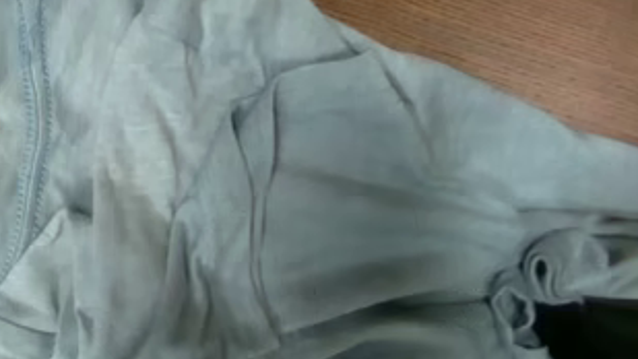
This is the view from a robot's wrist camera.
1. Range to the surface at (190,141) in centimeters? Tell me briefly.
25.2 cm from the camera.
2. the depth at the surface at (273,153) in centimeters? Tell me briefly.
The surface at (273,153) sits about 26.9 cm away.
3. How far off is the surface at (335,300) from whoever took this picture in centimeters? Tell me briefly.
Its depth is about 28.3 cm.
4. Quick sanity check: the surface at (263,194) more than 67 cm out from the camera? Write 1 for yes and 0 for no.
0
